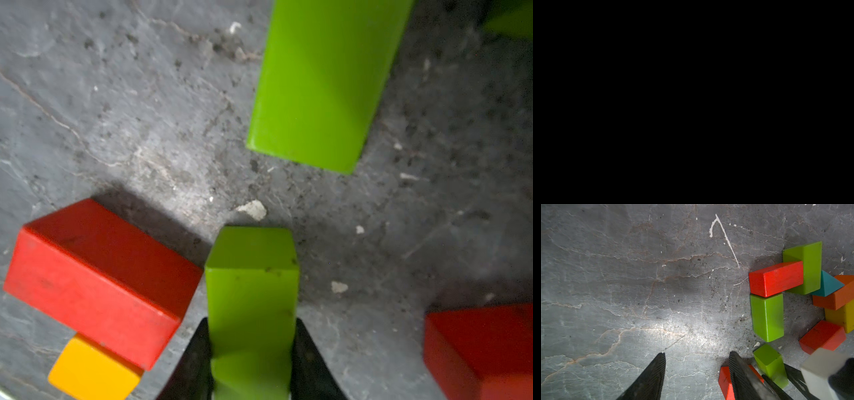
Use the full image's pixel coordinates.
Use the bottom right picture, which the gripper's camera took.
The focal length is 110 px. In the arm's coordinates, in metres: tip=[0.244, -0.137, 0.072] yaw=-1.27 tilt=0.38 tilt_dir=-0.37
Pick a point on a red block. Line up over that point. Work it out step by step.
Red block: at (776, 278)
Going straight down, the gripper lands at: (686, 328)
Gap right in the image ≈ 0.108 m
Gap up in the image ≈ 0.064 m
Image right, in the arm's axes = (cos(yaw), sin(yaw)) = (cos(-1.27), sin(-1.27)) = (0.296, -0.955)
Image up, in the arm's axes = (-sin(yaw), cos(yaw)) = (0.955, 0.296)
Move = gap right · image right + gap up · image up = 0.108 · (0.296, -0.955) + 0.064 · (0.955, 0.296) = (0.093, -0.084) m
New position = tip + move = (0.244, -0.137) + (0.093, -0.084) = (0.337, -0.221) m
Length of the move = √(0.093² + (-0.084)²) = 0.125 m
Lined up before the move (within 0.02 m)? 0.125 ≥ 0.02, so no
